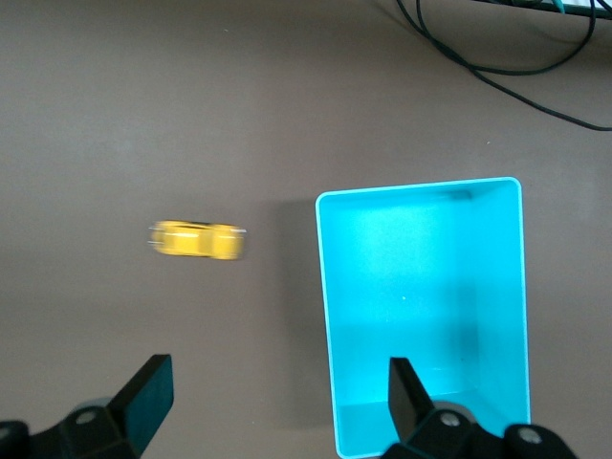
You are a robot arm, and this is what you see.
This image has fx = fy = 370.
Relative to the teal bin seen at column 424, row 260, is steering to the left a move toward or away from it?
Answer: away from
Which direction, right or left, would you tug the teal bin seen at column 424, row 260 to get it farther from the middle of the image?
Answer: right
